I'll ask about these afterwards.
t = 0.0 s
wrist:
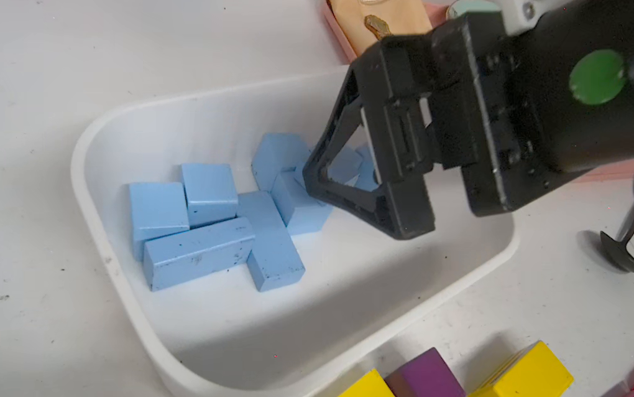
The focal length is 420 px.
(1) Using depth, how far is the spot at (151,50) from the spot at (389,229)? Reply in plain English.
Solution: The actual distance between the spot at (151,50) and the spot at (389,229) is close to 28.1 cm.
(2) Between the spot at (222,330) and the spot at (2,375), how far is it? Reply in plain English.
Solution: In the real scene, the spot at (2,375) and the spot at (222,330) are separated by 10.7 cm, point to point.
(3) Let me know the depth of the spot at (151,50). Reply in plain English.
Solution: Judging by eye, the spot at (151,50) is 35.6 cm from the camera.
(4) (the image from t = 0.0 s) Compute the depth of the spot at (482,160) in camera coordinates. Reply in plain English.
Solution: The spot at (482,160) sits 15.6 cm from the camera.
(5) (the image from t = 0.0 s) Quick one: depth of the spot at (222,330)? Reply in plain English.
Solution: The range from the camera to the spot at (222,330) is 22.7 cm.
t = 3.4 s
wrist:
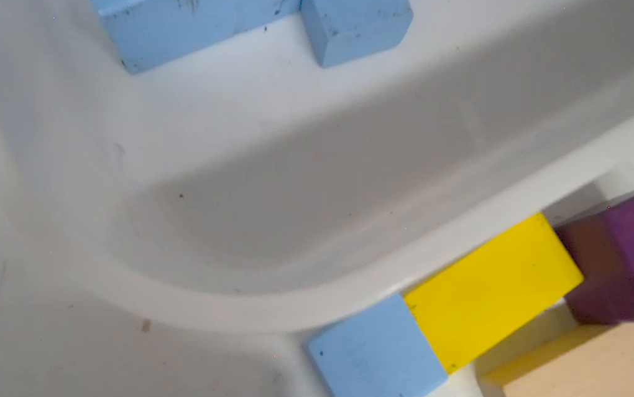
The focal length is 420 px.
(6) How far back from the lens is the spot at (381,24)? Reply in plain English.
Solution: The camera is separated from the spot at (381,24) by 13.8 cm.
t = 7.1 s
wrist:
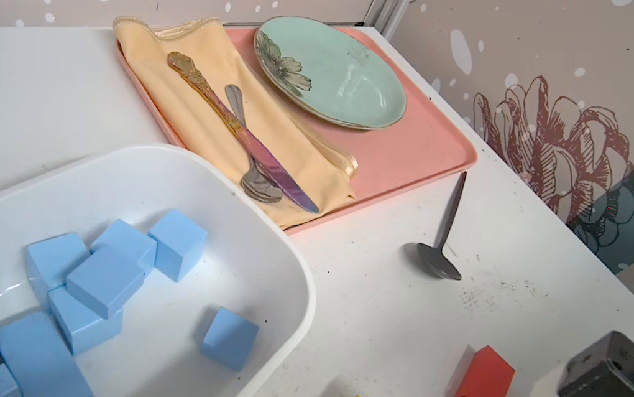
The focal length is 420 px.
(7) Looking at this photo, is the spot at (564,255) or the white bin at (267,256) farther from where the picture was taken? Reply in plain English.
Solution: Checking the spot at (564,255) against the white bin at (267,256), the farther from the camera turns out to be the spot at (564,255).
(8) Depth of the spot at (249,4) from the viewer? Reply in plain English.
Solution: The estimated depth of the spot at (249,4) from the camera is 59.9 cm.
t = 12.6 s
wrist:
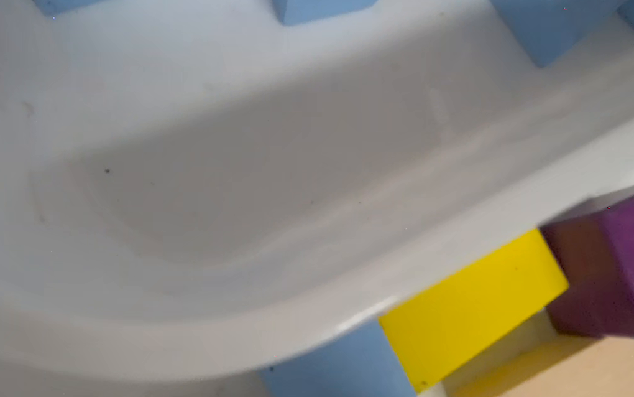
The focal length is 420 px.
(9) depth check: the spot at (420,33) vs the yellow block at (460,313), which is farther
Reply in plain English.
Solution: Between the spot at (420,33) and the yellow block at (460,313), the greater distance from the camera belongs to the spot at (420,33).
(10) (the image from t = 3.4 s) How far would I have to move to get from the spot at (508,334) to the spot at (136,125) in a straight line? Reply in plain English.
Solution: Measured point to point, the spot at (508,334) and the spot at (136,125) are 12.8 cm apart.
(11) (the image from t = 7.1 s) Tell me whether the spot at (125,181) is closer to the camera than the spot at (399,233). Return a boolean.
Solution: True
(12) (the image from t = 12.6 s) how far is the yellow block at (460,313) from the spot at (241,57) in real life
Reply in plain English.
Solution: Going straight from the spot at (241,57) to the yellow block at (460,313) covers 8.6 cm.
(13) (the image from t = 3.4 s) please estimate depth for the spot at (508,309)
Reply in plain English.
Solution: In camera coordinates, the spot at (508,309) has a depth of 12.4 cm.
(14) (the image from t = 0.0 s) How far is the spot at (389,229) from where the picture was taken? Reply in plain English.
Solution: Looking through the camera, the spot at (389,229) is about 16.8 cm away.
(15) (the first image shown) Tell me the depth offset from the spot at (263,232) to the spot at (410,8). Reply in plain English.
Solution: From the viewpoint, the spot at (410,8) is farther than the spot at (263,232) by approximately 25.3 cm.
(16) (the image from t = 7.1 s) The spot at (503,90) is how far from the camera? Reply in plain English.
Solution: In camera coordinates, the spot at (503,90) has a depth of 66.6 cm.
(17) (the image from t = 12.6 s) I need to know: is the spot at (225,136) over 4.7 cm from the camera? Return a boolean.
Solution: True
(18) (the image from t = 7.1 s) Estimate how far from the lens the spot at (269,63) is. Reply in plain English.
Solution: In camera coordinates, the spot at (269,63) has a depth of 49.7 cm.
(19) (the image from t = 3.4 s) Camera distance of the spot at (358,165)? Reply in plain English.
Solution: The estimated depth of the spot at (358,165) from the camera is 14.0 cm.
